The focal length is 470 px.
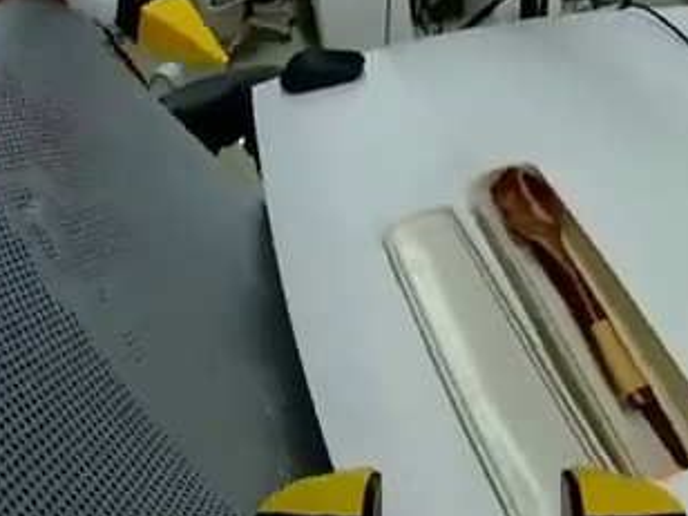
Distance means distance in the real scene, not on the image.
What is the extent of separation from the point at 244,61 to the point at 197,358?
2.780 meters

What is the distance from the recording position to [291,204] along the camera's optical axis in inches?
15.40

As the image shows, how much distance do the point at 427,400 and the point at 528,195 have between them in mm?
151

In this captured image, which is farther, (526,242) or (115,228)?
(526,242)

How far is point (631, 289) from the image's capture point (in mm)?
261

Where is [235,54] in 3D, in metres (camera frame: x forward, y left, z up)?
(2.713, 0.729, 1.241)

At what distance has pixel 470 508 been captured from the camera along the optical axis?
205mm

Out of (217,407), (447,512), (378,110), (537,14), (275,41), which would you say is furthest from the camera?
(275,41)

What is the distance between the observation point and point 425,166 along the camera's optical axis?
0.386 m

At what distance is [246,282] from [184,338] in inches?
3.83

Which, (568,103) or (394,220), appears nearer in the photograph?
(394,220)

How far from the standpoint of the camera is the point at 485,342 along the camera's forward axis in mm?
264

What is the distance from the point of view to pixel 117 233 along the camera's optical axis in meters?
0.227

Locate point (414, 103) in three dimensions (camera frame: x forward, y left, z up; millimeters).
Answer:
(459, -67, 157)

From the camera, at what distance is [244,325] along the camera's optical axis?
11.77 inches

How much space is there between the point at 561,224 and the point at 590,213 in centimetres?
4.7

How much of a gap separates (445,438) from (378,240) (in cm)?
15.6

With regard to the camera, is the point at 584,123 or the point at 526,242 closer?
the point at 526,242

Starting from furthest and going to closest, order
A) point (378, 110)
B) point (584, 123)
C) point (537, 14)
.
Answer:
point (537, 14) > point (378, 110) > point (584, 123)

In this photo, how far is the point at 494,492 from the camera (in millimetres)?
207

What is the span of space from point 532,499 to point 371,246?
0.202 m

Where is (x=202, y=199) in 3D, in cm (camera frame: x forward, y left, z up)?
(32.8, 10.3, 4.1)

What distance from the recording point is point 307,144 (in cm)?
44.8
